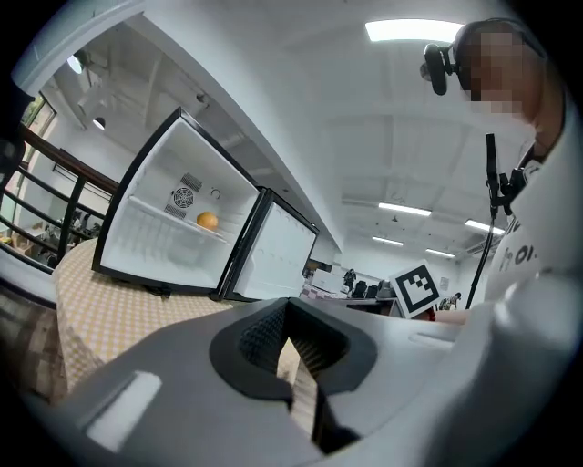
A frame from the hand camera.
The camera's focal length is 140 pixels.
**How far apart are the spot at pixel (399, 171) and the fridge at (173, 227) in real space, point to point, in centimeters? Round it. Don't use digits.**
three hundred ninety centimetres

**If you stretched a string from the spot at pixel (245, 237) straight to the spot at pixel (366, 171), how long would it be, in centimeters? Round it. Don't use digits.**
three hundred sixty centimetres

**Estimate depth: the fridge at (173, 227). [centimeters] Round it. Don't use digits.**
forty-six centimetres

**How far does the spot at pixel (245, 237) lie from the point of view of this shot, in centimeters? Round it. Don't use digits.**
fifty centimetres

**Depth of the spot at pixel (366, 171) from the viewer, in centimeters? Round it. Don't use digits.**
three hundred two centimetres

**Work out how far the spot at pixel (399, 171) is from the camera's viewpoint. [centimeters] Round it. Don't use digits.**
two hundred fifty-four centimetres

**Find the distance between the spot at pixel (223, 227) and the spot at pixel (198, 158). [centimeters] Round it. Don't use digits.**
twenty-nine centimetres

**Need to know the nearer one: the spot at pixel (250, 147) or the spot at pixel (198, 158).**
the spot at pixel (198, 158)

